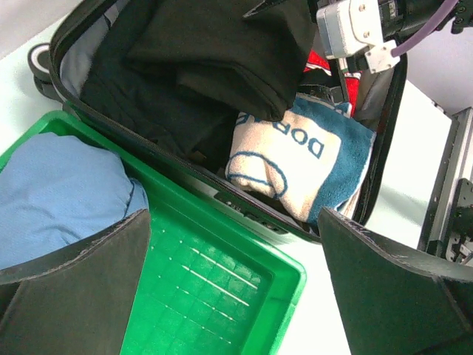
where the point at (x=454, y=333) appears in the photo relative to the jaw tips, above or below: Below.
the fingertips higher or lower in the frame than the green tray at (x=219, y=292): Higher.
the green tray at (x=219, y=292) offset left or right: 2 centimetres to the left.
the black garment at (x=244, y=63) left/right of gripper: Right.
